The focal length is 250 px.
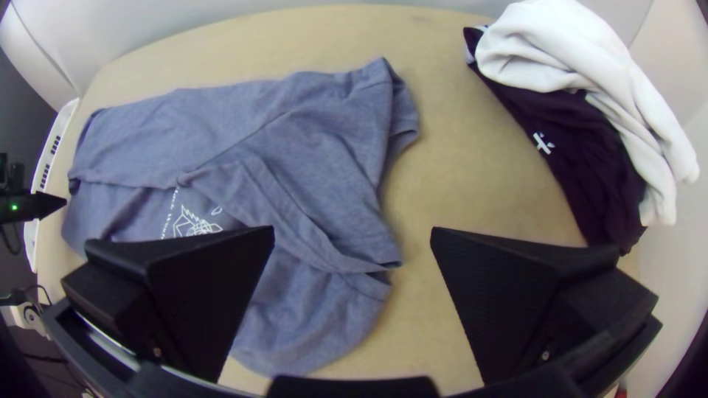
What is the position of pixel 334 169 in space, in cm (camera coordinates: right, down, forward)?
(-1.7, 0.0, 21.8)

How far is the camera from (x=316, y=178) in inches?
8.56

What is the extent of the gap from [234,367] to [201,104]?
30.4cm

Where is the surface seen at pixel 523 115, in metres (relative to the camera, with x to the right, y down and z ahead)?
(0.174, -0.055, 0.215)

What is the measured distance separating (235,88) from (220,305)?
286 mm

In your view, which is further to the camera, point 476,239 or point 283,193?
point 283,193

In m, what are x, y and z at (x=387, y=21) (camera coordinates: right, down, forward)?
(0.048, -0.214, 0.322)

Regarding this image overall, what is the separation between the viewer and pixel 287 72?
0.952 ft

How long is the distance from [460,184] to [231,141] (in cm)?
23.2

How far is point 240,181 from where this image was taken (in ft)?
0.687

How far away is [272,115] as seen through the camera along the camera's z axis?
0.780ft

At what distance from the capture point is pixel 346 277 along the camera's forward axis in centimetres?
18.2

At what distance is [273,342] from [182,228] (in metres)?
0.132

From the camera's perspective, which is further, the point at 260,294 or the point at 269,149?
the point at 269,149

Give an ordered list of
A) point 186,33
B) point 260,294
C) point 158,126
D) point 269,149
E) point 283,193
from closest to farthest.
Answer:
1. point 260,294
2. point 283,193
3. point 269,149
4. point 158,126
5. point 186,33

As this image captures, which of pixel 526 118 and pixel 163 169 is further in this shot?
pixel 163 169

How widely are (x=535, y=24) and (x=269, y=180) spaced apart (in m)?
0.268

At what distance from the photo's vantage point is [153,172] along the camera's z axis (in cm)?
23.5

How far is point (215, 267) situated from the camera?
0.202 feet

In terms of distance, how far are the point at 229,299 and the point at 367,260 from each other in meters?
0.128

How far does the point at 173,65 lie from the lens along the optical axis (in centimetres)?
33.6

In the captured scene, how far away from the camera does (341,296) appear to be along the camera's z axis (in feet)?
0.577

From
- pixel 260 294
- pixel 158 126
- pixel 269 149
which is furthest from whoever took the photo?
pixel 158 126
